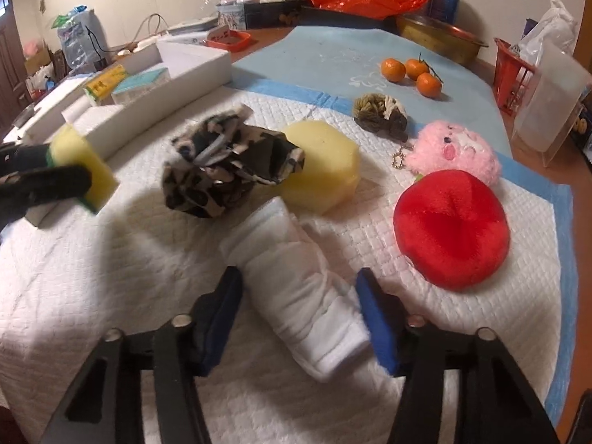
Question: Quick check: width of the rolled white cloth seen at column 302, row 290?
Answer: The rolled white cloth seen at column 302, row 290: about 4.0 cm.

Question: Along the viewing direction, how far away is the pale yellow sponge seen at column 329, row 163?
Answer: 14.6 cm from the camera.

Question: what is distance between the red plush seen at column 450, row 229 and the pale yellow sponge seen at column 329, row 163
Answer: Around 7.7 cm, point to point.

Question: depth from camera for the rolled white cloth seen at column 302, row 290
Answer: 10.9 cm.

